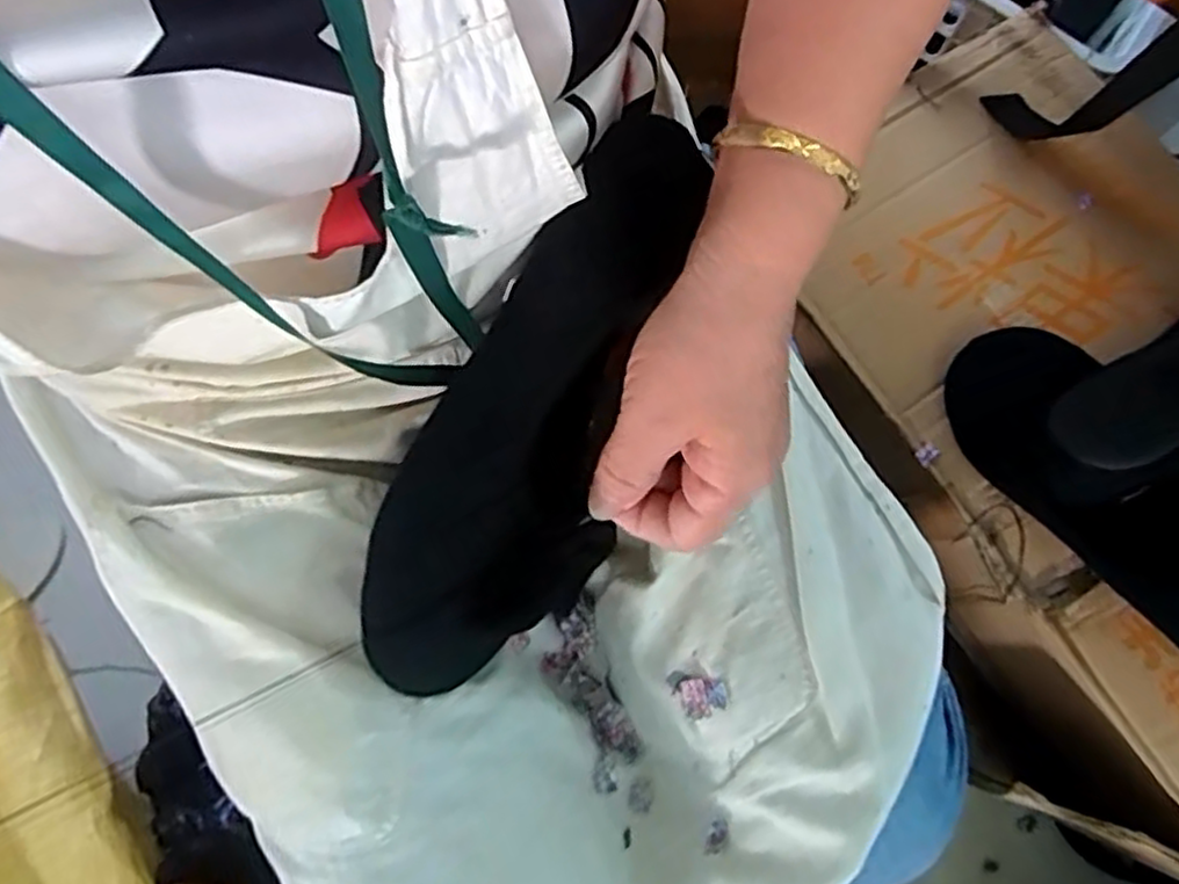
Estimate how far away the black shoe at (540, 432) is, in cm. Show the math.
Opposite edges: (711, 165), (395, 692)
True span parallel to the image plane ≈ 26.1 cm
Apparent span = √((711 - 395)² + (692 - 165)²) = 614 px
Focal length ≈ 810 px
Distance from the camera = focal length · true span / apparent span = 810 · 26.1 / 614 = 34.4 cm
